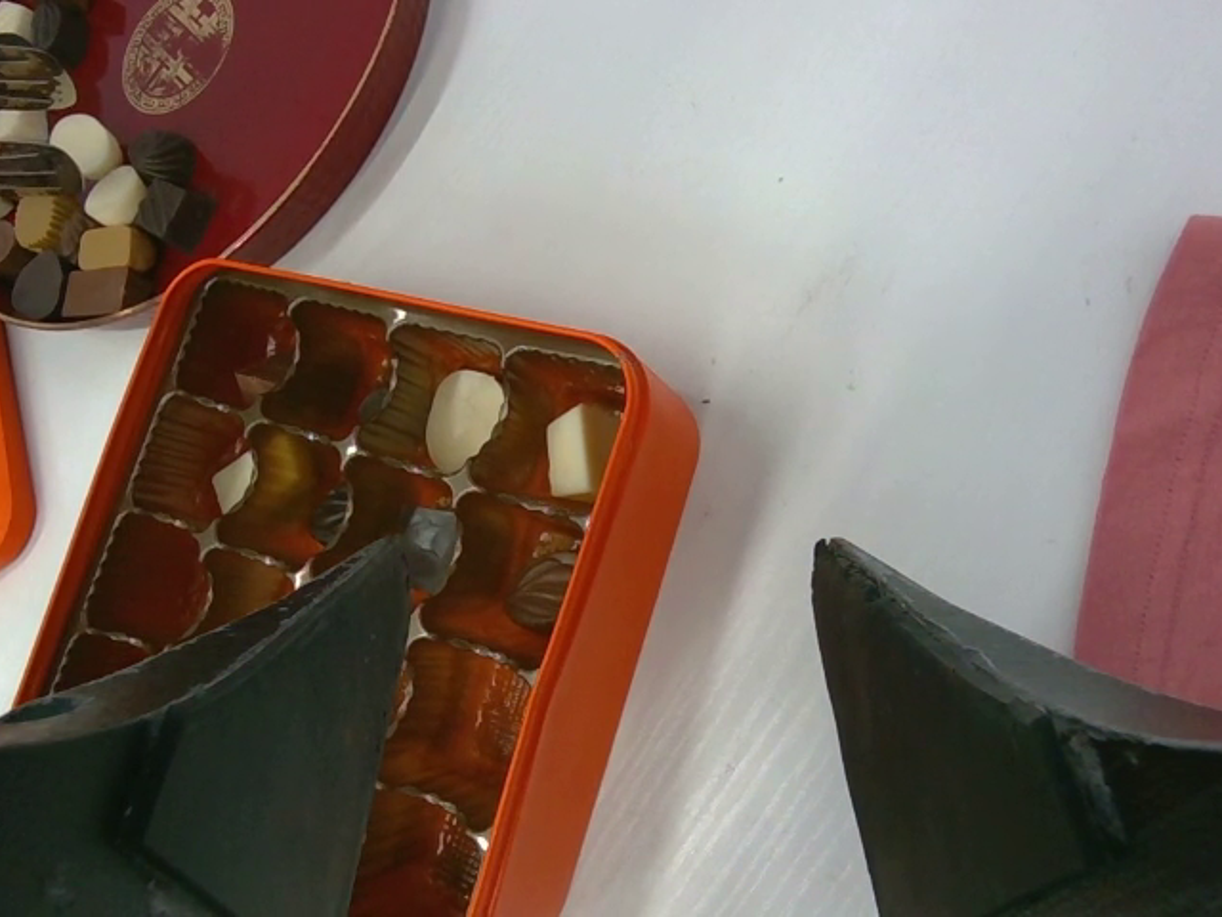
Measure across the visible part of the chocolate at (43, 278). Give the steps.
Actual size ≈ 3.1 cm
Endpoints: (30, 317), (52, 252)
Size in pixels = sqrt((52 - 30)^2 + (317 - 252)^2) = 69 px
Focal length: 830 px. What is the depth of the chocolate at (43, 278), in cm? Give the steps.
Depth = focal length * actual size / size in pixels = 830 * 3.1 / 69 = 37.3 cm
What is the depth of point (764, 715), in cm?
24.1
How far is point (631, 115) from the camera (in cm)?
29.9
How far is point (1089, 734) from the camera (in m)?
0.063
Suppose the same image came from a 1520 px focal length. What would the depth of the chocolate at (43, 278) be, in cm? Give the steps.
Depth = focal length * actual size / size in pixels = 1520 * 3.1 / 69 = 68.3 cm
